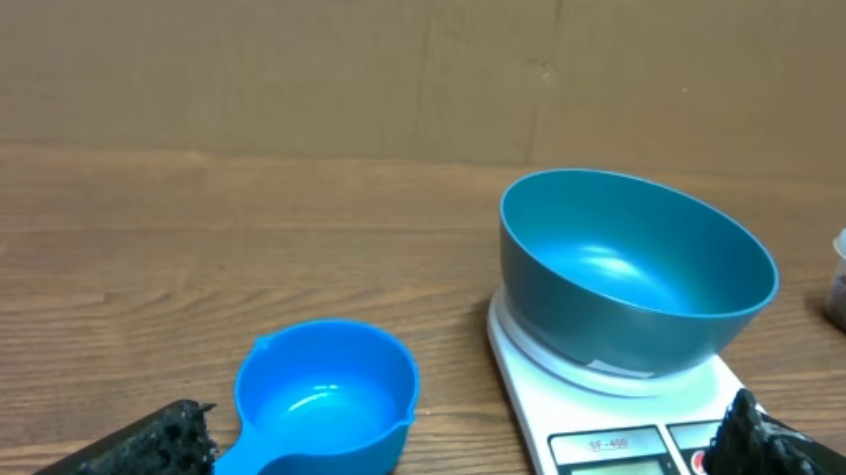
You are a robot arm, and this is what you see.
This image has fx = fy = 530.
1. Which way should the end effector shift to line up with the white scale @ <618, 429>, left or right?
right
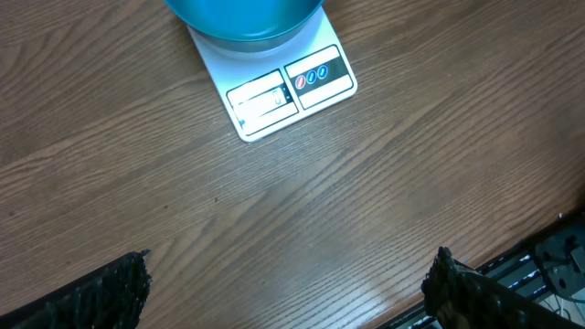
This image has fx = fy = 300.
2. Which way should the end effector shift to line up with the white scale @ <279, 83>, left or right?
left
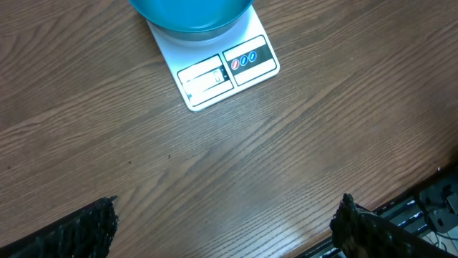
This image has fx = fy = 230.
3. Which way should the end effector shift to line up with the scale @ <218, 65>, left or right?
left
